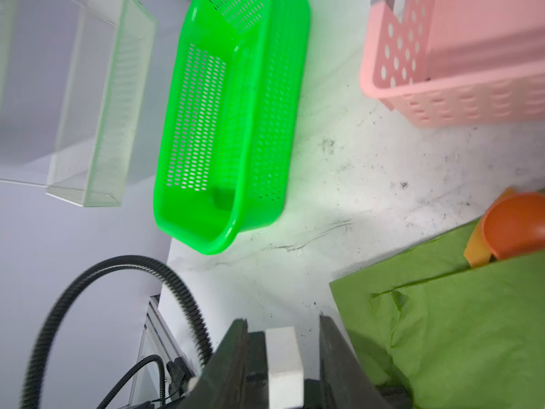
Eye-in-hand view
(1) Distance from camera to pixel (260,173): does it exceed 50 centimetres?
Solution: Nope
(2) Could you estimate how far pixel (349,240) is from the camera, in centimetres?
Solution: 23.6 centimetres
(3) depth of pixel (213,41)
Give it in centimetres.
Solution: 41.7 centimetres
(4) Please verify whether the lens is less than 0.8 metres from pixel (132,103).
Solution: Yep
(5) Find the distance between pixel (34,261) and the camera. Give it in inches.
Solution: 18.5 inches
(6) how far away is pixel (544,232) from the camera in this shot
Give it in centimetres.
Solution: 13.4 centimetres
